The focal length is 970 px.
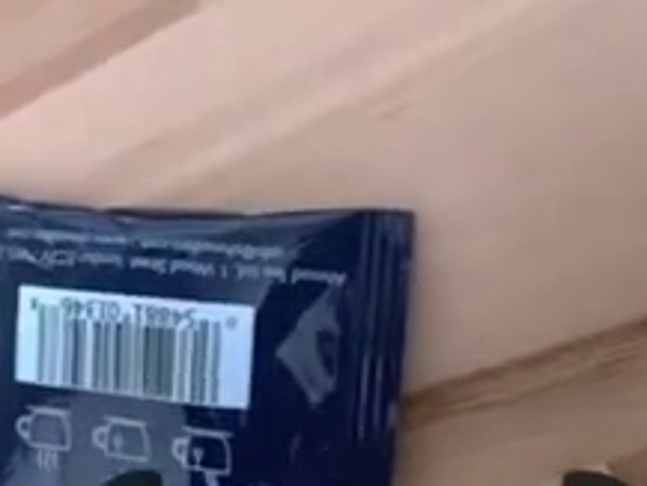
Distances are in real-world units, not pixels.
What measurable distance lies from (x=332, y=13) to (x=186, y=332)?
4.0 centimetres

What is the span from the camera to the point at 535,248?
0.352 ft

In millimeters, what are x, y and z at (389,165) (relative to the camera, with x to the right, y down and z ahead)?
(7, -8, 111)

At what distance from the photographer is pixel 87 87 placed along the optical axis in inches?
4.70

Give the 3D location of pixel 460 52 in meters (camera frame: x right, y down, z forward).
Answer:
(0.015, -0.020, 0.109)

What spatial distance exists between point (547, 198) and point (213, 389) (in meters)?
0.043

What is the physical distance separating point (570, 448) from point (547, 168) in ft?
0.102

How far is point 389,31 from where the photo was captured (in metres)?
0.110

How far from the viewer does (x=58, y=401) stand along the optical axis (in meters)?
0.116

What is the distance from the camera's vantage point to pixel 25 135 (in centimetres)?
12.2

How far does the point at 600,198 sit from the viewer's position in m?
0.106

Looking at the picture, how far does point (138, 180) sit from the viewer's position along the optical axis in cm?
11.8

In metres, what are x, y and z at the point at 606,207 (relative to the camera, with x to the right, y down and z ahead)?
(0.030, -0.004, 0.105)

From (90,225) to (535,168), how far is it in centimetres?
5.1

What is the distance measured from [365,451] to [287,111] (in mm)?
40

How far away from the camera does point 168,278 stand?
0.112 metres

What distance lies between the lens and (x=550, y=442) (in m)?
0.108

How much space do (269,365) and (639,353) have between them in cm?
4.1
